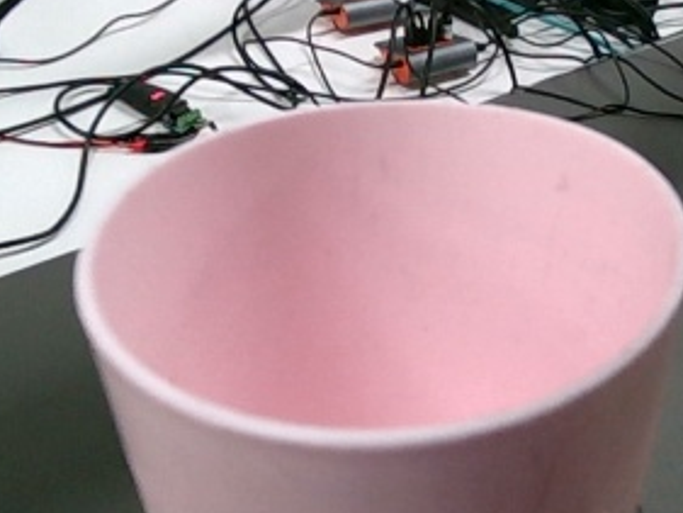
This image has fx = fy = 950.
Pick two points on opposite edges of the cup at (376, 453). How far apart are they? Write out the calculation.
True span ≈ 5.5 cm
Edges: (127, 453), (647, 453)
Span in pixels = 647 - 127 = 520 px
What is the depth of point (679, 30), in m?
1.18
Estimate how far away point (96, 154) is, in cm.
79.1
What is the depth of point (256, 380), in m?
0.14
